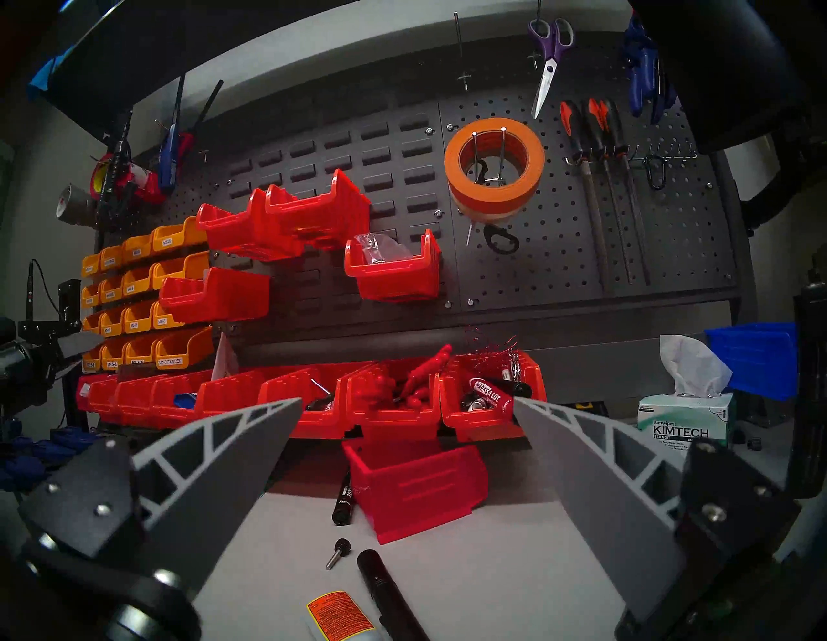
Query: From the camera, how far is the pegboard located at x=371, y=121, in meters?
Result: 0.544 m.
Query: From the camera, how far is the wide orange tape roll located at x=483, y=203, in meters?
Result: 0.361 m.
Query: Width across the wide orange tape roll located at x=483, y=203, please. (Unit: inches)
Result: 4.5 in.
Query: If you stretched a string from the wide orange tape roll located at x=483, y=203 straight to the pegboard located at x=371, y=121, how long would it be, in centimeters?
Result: 32.8 cm.
